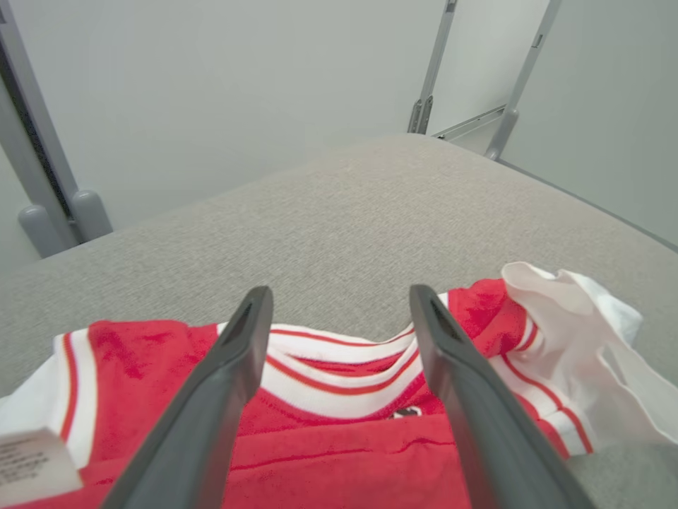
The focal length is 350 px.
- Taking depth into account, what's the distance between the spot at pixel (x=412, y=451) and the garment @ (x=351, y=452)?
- Approx. 3 cm.
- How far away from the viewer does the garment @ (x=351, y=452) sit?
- Approx. 14 cm.
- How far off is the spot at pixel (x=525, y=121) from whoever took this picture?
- Approx. 111 cm.
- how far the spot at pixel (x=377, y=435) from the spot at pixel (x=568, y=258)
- Approx. 30 cm.
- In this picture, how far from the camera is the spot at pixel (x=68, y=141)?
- Approx. 51 cm.
